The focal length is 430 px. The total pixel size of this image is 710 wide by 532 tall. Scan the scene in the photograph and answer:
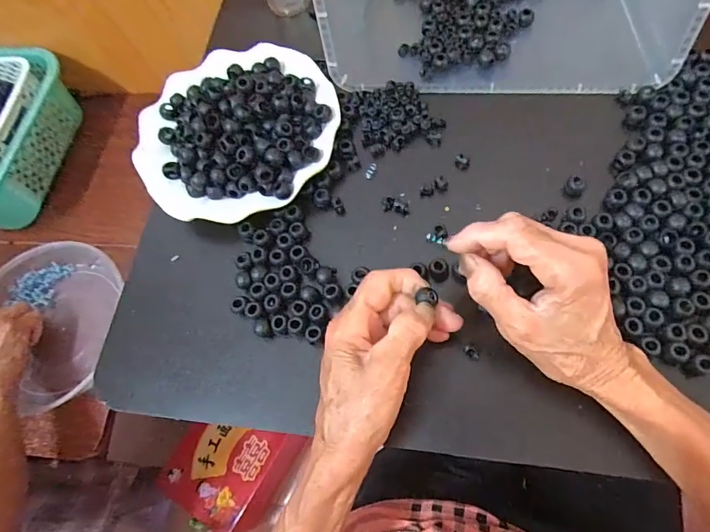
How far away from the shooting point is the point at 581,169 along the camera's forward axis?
344 millimetres

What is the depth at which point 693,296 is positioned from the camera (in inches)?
10.98

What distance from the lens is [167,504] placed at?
1.033 metres

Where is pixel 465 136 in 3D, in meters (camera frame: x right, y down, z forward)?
(0.099, -0.114, 0.372)

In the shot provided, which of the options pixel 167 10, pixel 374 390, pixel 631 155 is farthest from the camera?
pixel 167 10

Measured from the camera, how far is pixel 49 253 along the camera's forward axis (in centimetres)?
63.3

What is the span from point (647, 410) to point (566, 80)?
11.20 inches

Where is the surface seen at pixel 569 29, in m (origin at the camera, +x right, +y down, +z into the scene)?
(0.200, -0.220, 0.384)

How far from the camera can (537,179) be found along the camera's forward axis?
0.349 meters

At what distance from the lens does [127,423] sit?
0.843 m

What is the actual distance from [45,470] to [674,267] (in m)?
0.828

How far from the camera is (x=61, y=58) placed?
68.3 cm

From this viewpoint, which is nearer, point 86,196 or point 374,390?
point 374,390

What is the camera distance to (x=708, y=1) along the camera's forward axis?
0.287 metres

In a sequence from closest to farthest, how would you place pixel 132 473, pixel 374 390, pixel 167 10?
pixel 374 390 → pixel 167 10 → pixel 132 473

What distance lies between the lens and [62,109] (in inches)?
27.39

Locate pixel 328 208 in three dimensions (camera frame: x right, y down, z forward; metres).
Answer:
(-0.021, -0.049, 0.364)

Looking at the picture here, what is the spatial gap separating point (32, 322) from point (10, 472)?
0.617 feet

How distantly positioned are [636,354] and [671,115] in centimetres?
21.5

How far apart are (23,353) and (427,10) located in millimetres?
619

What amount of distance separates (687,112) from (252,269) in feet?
1.239

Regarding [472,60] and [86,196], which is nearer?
[472,60]

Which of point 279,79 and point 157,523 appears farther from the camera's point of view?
point 157,523
